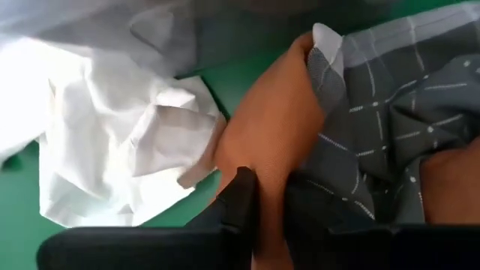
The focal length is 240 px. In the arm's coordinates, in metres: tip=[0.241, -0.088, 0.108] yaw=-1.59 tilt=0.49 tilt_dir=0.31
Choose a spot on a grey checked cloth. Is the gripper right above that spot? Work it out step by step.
Grey checked cloth: at (395, 72)
Where the gripper would land: (264, 179)
Gap right in the image ≈ 0.095 m
Gap up in the image ≈ 0.078 m
Image right, in the arm's axes = (cos(yaw), sin(yaw)) = (cos(-1.59), sin(-1.59)) = (-0.019, -1.000)
Image up, in the arm's axes = (-sin(yaw), cos(yaw)) = (1.000, -0.019)
Move = gap right × image right + gap up × image up = 0.095 × (-0.019, -1.000) + 0.078 × (1.000, -0.019) = (0.076, -0.096) m
Target = tip + move = (0.241, -0.088) + (0.076, -0.096) = (0.317, -0.184) m
Distance to move = √(0.076² + (-0.096)²) = 0.122 m
Lined up (within 0.02 m)? 0.122 ≥ 0.02, so no
